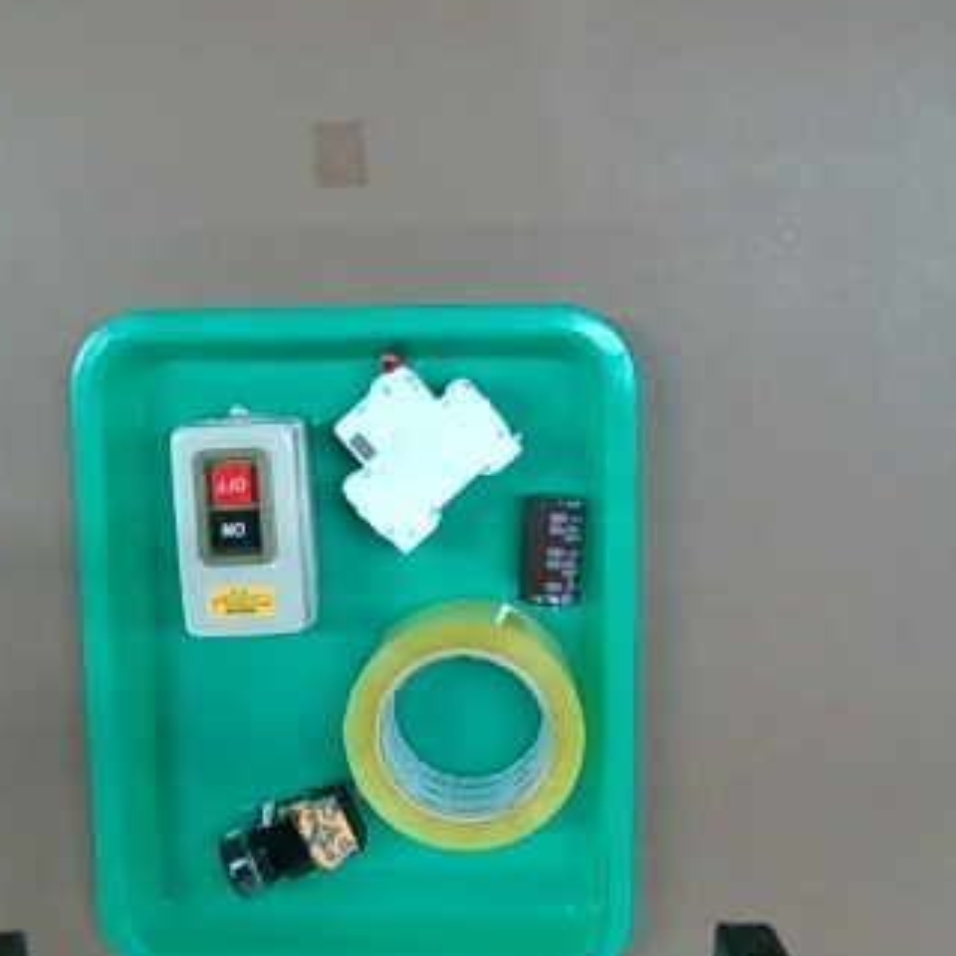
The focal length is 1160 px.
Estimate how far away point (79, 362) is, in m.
0.54
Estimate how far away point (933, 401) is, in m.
0.55
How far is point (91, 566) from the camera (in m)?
0.55
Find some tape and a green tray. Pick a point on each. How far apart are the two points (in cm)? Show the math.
Tape: at (446, 811), depth ≈ 54.4 cm
Green tray: at (207, 724), depth ≈ 59.0 cm
Difference in the image plane ≈ 12.6 cm
Depth difference = 59.0 - 54.4 = 4.6 cm
Total distance = sqrt(difference in the image plane^2 + depth difference^2) = sqrt(12.6^2 + 4.6^2) = 13.4 cm
